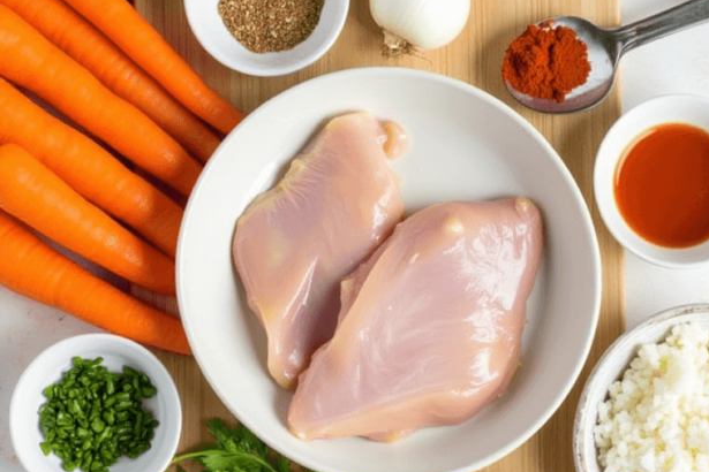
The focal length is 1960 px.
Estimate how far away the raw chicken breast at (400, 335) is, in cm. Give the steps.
Edges: (292, 432), (535, 206)
Physical size ≈ 16.1 cm
Size in the image = √((535 − 292)² + (432 − 206)²) = 332 px
Depth = focal length × physical size / size in the image = 1960 × 16.1 / 332 = 95.0 cm
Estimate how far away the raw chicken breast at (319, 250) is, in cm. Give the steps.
Edges: (406, 135), (267, 368)
Physical size ≈ 13.4 cm
Size in the image = √((406 − 267)² + (368 − 135)²) = 271 px
Depth = focal length × physical size / size in the image = 1960 × 13.4 / 271 = 96.9 cm
